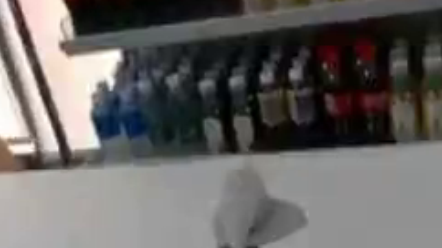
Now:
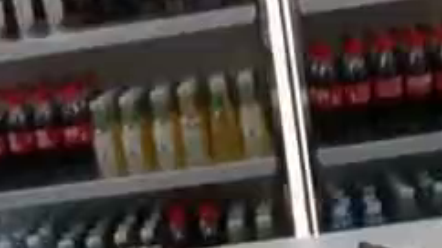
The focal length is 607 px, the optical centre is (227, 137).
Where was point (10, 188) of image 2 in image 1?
[146, 25]
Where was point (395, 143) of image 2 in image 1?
out of view
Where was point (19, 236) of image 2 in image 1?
[158, 74]
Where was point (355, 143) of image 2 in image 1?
out of view
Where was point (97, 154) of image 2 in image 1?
out of view
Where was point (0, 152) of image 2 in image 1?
out of view
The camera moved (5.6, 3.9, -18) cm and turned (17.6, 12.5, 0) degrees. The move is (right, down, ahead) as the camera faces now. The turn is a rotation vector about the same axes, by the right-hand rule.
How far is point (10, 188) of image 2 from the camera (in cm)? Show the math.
In image 1: (146, 25)
Lens distortion: small
Corrected for the turn = (146, 25) rotated by (-17.6, -12.5, 0) degrees = (5, 213)
Disparity in y = 213 - 188 = 25 px
Pixels from centre = 213 - 137 = 76 px
Depth = (focal length · move down - pixels from centre · move ahead) / disparity = (607 · 3.9 - 76 · (-18)) / 25 = (2367.3 - (-1368)) / 25 = 3735.3 / 25 = 149.4 cm
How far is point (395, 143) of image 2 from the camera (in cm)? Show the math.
In image 1: out of view, so can't triangulate
Depth ≈ 138.6 cm
